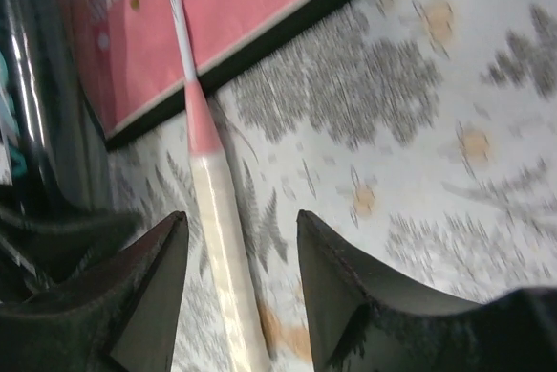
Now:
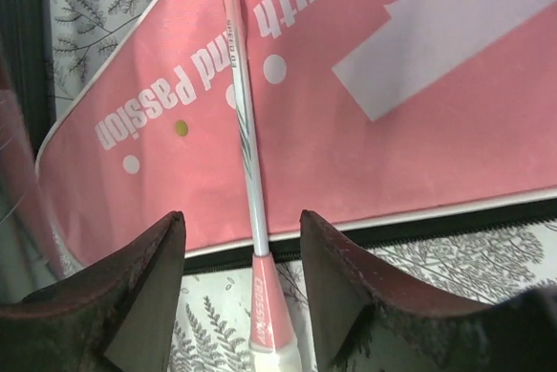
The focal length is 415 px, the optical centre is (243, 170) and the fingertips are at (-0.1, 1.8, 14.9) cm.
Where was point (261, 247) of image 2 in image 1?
[189, 76]
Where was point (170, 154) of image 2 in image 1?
[129, 26]
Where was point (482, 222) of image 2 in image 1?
[325, 8]
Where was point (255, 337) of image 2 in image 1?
[190, 150]
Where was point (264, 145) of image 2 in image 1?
out of view
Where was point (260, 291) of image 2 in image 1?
[191, 114]
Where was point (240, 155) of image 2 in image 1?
[171, 9]
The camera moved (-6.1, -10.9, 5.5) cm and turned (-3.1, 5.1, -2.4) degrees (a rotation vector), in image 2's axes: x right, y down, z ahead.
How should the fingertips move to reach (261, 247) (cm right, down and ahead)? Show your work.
Match in image 1: (189, 76)
Lens distortion: small
Corrected for the turn = (189, 76) rotated by (3.1, -5.1, 2.4) degrees = (154, 47)
Parallax in y = 47 - 247 = -200 px
Pixels from centre = 47 - 170 = -123 px
Depth = (focal length * move down - pixels from centre * move ahead) / parallax = (415 * (-10.9) - (-123) * 5.5) / (-200) = (-4523.5 - (-676.5)) / (-200) = -3847 / (-200) = 19.2 cm
Right of the camera = (x - centre x) * depth / focal length = (261 - 243) * 19.2 / 415 = 0.8 cm
Down from the camera = (y - centre y) * depth / focal length = (247 - 170) * 19.2 / 415 = 3.6 cm
Offset = (right, down, depth) - fingertips = (0.8, 3.6, 19.2) - (-0.1, 1.8, 14.9) = (0.9, 1.8, 4.3) cm
If I closed now, would that point be between the fingertips? no
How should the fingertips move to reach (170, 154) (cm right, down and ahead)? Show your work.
Match in image 1: (129, 26)
Lens distortion: small
Corrected for the turn = (129, 26) rotated by (3.1, -5.1, 2.4) degrees = (92, -10)
Parallax in y = -10 - 154 = -164 px
Pixels from centre = -10 - 170 = -180 px
Depth = (focal length * move down - pixels from centre * move ahead) / parallax = (415 * (-10.9) - (-180) * 5.5) / (-164) = (-4523.5 - (-990)) / (-164) = -3533.5 / (-164) = 21.5 cm
Right of the camera = (x - centre x) * depth / focal length = (170 - 243) * 21.5 / 415 = -3.8 cm
Down from the camera = (y - centre y) * depth / focal length = (154 - 170) * 21.5 / 415 = -0.8 cm
Offset = (right, down, depth) - fingertips = (-3.8, -0.8, 21.5) - (-0.1, 1.8, 14.9) = (-3.7, -2.6, 6.6) cm
If I closed now, would that point be between the fingertips? no
